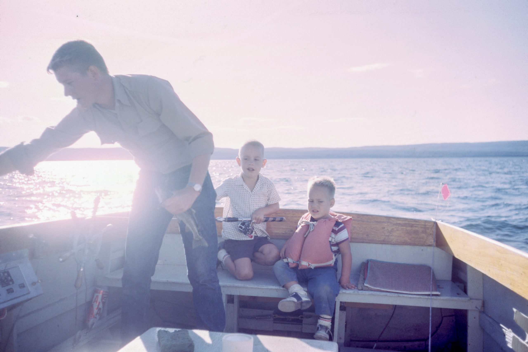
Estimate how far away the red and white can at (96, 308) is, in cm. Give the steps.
Edges: (101, 287), (91, 328)
Actual size ≈ 29.5 cm
Apparent size = √((101 - 91)² + (328 - 287)²) = 42 px
Focal length ≈ 360 px
Depth = focal length · actual size / apparent size = 360 · 29.5 / 42 = 252.9 cm
